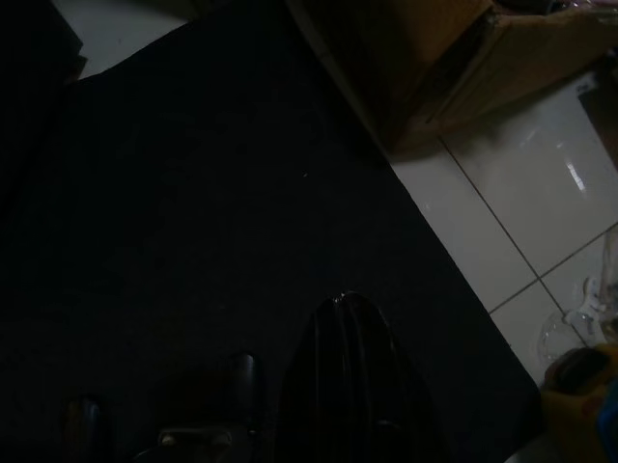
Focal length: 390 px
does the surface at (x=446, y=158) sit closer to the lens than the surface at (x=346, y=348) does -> No.
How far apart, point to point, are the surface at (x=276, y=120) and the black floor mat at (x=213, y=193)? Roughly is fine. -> That's roughly 7 in.
